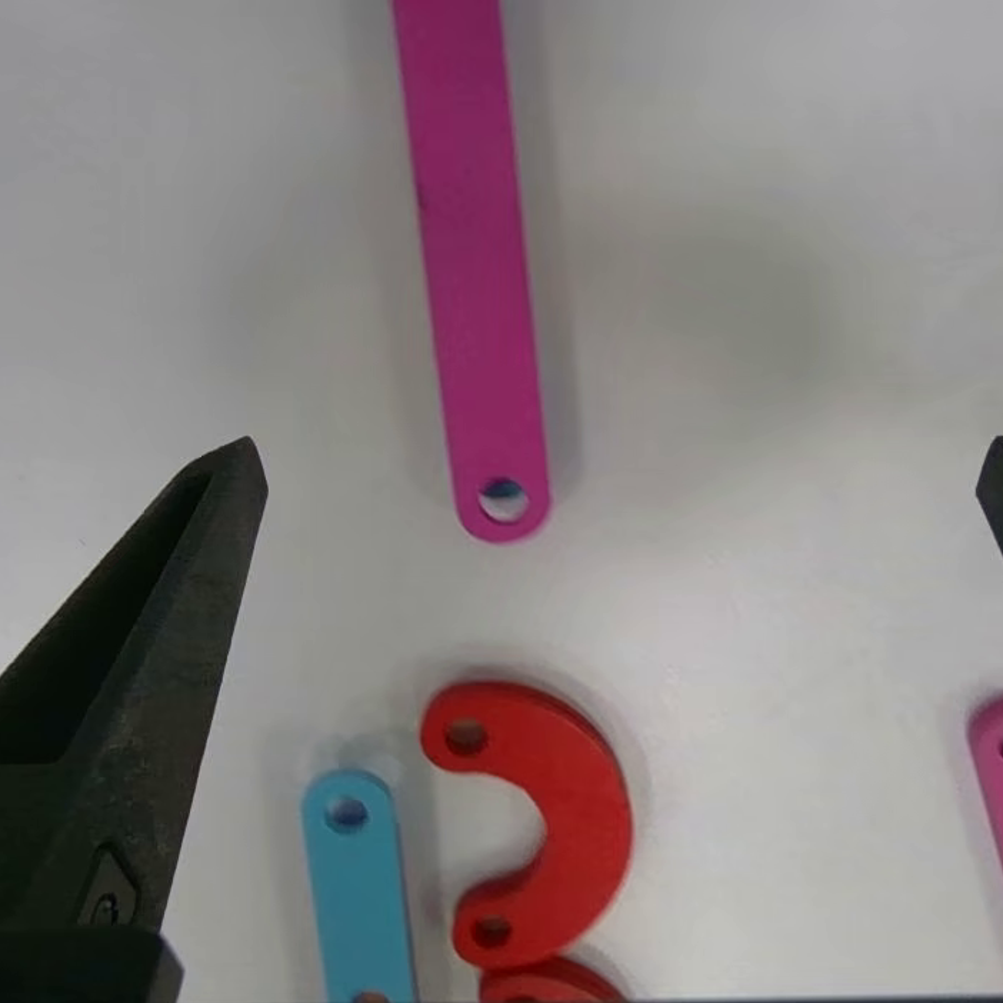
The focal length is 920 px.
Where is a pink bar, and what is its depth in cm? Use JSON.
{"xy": [513, 437], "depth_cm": 18.6}
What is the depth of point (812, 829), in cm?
22.0
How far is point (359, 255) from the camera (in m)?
0.188
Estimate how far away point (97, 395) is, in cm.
19.3
